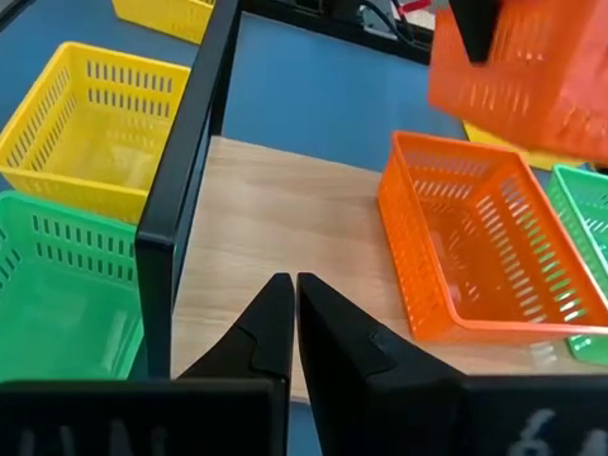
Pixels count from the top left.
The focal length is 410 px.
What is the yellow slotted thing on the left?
A plastic basket
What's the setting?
It's a blue surface with a light wooden board on it, surrounded by plastic containers.
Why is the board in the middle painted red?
It isn't red; the board is a light wood colour.
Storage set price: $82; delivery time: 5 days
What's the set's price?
$82
Of point (55, 252) and the orange basket at pixel (489, 241), which lies nearer to the camera?
point (55, 252)
Which of these is closer to the viewer: point (405, 43) or point (394, 171)?
point (394, 171)
